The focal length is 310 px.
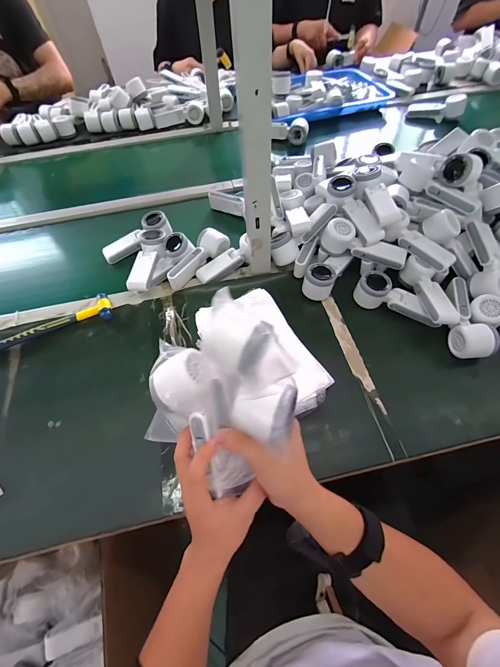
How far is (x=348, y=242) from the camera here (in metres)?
0.61

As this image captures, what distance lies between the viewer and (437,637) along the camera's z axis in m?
0.31

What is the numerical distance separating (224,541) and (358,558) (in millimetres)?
140

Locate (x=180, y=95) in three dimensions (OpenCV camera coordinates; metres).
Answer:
(-0.242, -0.830, 1.067)

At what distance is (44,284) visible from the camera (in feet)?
6.11

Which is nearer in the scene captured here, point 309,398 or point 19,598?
point 309,398

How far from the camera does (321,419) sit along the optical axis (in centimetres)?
49.8

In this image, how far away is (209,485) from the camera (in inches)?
12.97

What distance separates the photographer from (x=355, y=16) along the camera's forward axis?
4.305 feet

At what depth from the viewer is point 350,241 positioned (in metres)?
0.62

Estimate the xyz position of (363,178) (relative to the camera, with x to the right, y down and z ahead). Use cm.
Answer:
(23.5, -31.9, 63.1)

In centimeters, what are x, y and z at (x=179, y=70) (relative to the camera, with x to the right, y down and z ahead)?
(-28.2, -105.1, 122.4)

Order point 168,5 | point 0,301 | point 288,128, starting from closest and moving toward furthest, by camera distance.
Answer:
point 288,128 < point 168,5 < point 0,301

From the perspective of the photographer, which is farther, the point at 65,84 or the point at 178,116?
the point at 65,84

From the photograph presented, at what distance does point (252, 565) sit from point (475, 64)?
5.520 ft

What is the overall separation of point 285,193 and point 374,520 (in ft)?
2.09

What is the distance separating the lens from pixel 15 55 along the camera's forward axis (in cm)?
116.3

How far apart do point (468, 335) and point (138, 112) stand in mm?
1141

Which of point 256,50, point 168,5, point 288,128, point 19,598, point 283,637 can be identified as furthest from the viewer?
point 168,5

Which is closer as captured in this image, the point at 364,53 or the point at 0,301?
the point at 364,53

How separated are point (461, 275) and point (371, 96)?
0.84 m

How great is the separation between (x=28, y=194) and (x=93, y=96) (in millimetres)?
831

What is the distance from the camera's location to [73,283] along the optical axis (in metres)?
1.93
